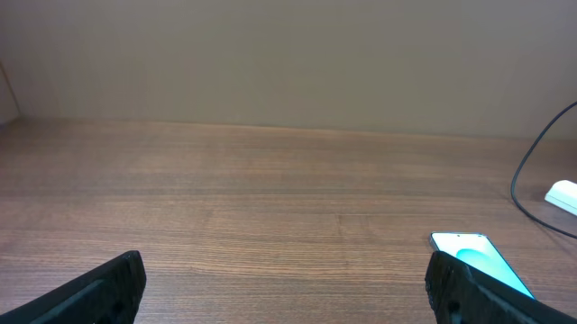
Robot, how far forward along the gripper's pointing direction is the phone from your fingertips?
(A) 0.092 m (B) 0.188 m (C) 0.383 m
B
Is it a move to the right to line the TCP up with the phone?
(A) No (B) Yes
B
